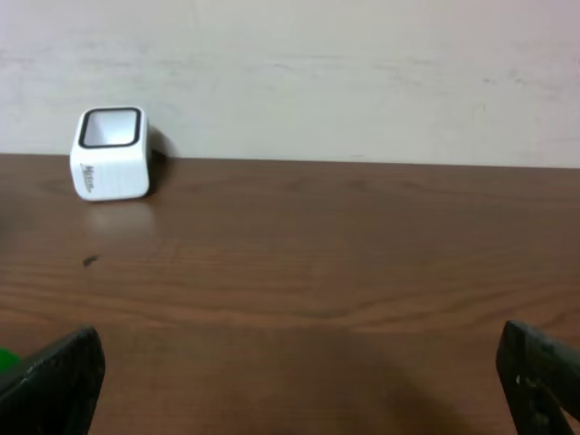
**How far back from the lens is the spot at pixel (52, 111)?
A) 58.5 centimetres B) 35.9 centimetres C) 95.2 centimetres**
A)

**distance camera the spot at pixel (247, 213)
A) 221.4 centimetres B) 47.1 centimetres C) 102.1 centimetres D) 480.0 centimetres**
B)

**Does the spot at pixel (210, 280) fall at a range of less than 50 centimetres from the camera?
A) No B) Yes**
B)

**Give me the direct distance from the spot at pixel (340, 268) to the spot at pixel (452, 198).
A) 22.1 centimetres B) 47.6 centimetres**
A)

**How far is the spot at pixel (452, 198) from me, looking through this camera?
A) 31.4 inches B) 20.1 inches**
B)

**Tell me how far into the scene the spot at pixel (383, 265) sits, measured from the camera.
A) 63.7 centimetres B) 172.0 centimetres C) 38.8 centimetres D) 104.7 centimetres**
C)

